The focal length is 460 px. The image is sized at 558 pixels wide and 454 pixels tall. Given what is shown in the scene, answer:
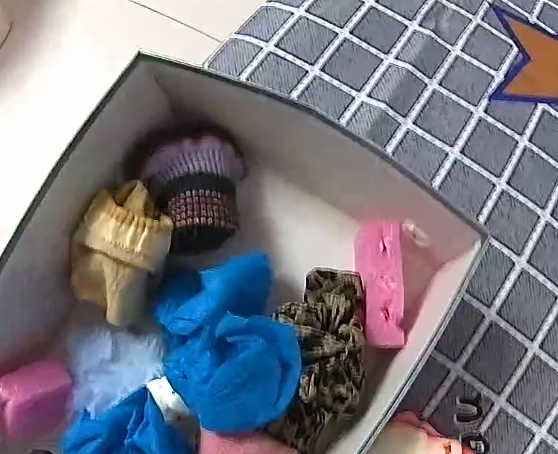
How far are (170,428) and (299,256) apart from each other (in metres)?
0.133

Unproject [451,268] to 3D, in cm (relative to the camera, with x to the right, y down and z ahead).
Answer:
(9.2, 1.9, 23.2)

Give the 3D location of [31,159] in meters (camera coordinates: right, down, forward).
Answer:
(-0.591, -0.188, 0.999)

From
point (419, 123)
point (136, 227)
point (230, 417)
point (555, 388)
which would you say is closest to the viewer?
point (230, 417)

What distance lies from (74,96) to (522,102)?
1.020 m

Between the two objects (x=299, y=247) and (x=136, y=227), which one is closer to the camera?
(x=136, y=227)

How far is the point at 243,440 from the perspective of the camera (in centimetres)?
20.8

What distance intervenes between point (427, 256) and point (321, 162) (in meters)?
0.084

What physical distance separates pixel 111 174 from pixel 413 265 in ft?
0.617

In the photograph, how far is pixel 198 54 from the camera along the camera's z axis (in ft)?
3.352

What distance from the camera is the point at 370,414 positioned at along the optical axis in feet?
0.664

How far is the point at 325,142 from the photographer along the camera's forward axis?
0.233 m

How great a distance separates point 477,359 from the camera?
0.878ft

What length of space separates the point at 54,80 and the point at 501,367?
3.857 feet

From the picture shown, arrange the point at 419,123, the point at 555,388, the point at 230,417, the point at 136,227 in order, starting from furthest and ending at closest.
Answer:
the point at 419,123
the point at 555,388
the point at 136,227
the point at 230,417

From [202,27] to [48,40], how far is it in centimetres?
45.3

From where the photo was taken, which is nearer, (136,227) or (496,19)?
(136,227)

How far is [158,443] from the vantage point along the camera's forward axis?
19.5 centimetres

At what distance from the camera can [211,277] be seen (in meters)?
0.239

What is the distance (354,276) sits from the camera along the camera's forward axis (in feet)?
0.801

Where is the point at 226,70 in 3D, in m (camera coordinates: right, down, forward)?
(-0.038, -0.120, 0.334)

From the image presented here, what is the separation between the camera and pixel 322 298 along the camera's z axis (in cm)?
23.2

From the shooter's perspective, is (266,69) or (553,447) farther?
(266,69)
